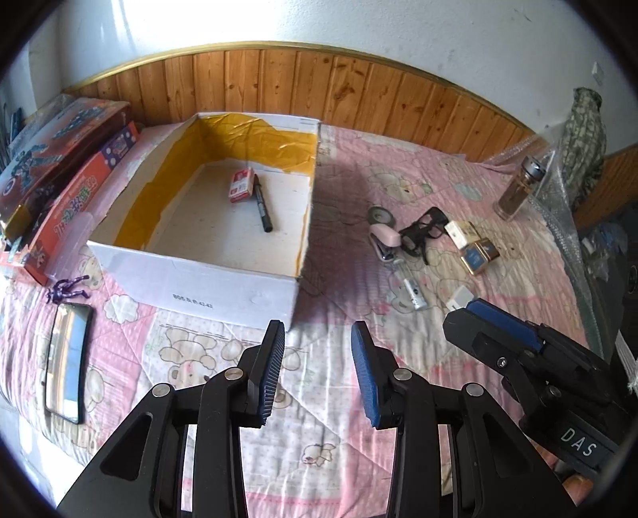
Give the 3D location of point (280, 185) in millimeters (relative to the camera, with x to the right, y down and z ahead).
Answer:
(-64, -139, 423)

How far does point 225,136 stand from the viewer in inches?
14.94

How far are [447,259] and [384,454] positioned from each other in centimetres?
31.9

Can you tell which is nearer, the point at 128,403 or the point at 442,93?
the point at 128,403

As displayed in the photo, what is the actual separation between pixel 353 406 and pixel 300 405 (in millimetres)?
57

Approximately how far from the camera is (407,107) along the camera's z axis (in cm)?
55.4

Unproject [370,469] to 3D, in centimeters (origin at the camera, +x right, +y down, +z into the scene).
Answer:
(5.9, 22.5, 19.1)

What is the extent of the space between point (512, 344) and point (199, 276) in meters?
0.213

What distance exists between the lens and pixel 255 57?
43.9 cm

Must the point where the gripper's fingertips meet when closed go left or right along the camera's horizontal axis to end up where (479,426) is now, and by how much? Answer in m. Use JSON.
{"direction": "right", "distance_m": 0.048}

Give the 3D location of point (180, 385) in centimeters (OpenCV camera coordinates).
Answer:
(-15.0, 13.6, 21.7)

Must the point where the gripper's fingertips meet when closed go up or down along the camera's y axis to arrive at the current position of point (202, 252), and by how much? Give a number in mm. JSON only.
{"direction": "up", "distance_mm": 49}

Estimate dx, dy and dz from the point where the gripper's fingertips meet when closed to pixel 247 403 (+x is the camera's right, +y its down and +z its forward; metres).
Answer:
(-0.022, 0.010, -0.063)

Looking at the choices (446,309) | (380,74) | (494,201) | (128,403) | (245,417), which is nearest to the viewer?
(245,417)

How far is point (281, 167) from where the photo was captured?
1.424 ft

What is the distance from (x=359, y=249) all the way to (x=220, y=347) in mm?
236

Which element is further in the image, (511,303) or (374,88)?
(374,88)

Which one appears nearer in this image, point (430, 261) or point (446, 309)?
point (446, 309)

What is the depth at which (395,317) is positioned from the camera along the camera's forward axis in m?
0.306

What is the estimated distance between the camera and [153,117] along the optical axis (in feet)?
1.730

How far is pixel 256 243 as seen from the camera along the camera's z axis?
34.3 centimetres

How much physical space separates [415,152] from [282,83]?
1.341 ft

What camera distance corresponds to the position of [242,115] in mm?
347

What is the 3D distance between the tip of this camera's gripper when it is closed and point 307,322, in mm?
162

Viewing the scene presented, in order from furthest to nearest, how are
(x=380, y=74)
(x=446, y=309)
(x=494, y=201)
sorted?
1. (x=494, y=201)
2. (x=380, y=74)
3. (x=446, y=309)

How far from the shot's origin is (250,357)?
90 mm

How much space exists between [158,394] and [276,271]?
0.863ft
